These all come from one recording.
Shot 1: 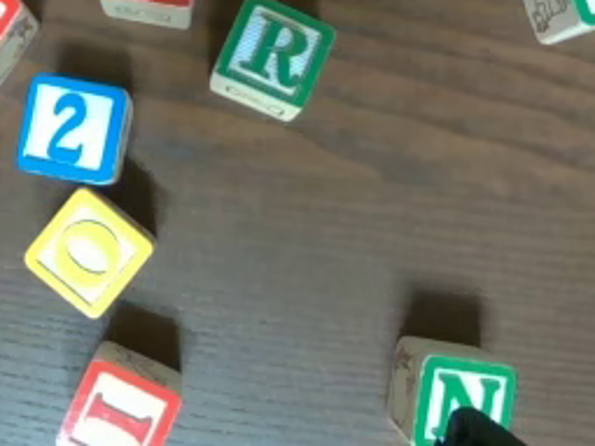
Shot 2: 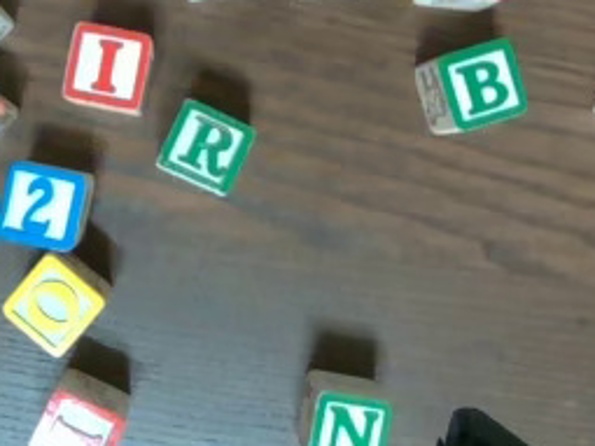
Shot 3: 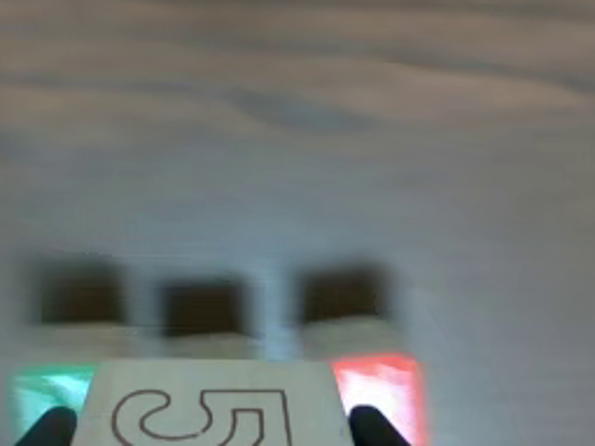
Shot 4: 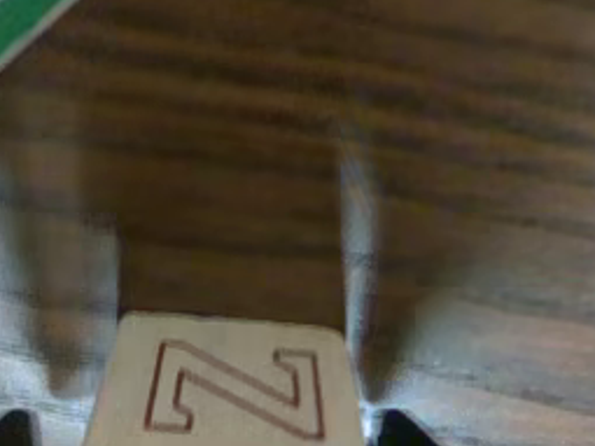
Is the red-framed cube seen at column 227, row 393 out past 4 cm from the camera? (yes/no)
yes
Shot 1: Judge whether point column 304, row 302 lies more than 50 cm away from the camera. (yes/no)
no
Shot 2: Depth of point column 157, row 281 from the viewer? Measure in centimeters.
31.7 cm
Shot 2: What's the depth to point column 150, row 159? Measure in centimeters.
31.2 cm
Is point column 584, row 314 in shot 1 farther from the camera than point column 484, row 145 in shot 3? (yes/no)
yes
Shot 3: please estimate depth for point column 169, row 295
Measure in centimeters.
22.9 cm
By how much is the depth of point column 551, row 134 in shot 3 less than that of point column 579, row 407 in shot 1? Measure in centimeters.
5.1 cm
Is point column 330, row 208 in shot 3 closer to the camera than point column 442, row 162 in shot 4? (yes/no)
no
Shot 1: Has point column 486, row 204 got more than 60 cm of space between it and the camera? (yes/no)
no
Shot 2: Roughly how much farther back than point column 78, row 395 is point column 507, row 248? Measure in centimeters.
5.1 cm
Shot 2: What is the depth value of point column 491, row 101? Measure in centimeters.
30.2 cm
